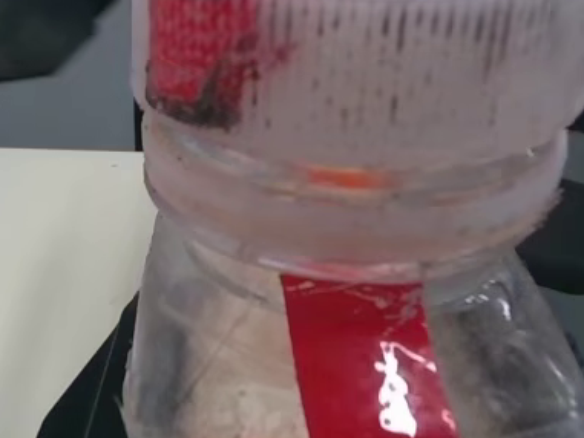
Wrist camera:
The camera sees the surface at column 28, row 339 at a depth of 13 inches.
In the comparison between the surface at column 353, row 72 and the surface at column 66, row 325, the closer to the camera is the surface at column 353, row 72.
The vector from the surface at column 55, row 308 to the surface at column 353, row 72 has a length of 13 inches.
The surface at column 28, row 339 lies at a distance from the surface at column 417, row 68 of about 13 inches.
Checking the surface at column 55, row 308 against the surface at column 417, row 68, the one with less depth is the surface at column 417, row 68.
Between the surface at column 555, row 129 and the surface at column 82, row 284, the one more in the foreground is the surface at column 555, row 129.
